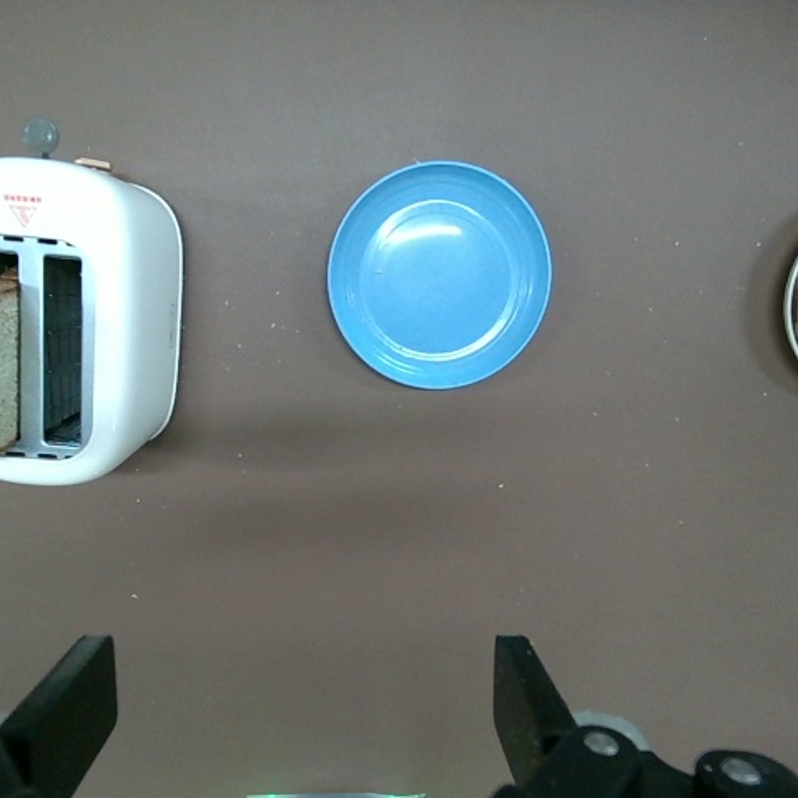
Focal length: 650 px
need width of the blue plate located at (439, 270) 19.8 centimetres.
